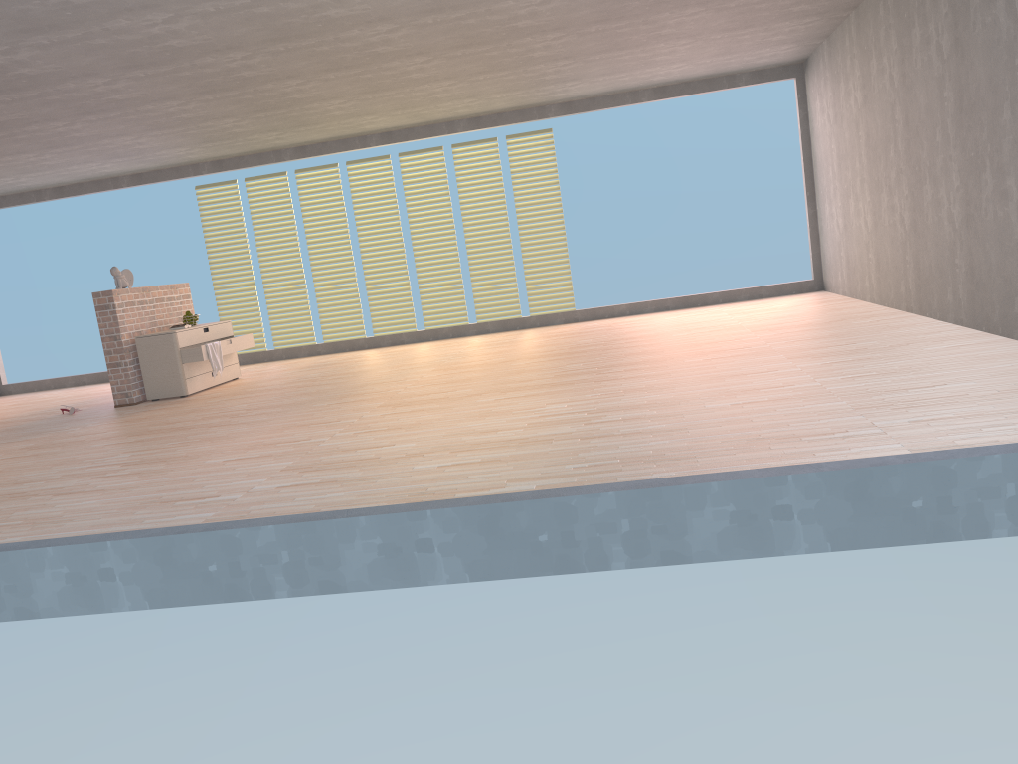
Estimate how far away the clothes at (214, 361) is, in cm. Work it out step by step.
Opposite edges: (211, 341), (220, 374)
Physical size ≈ 31.8 cm
Apparent size = √((220 − 211)² + (374 − 341)²) = 34 px
Focal length ≈ 880 px
Depth = focal length × physical size ÷ apparent size = 880 × 31.8 ÷ 34 = 823.1 cm
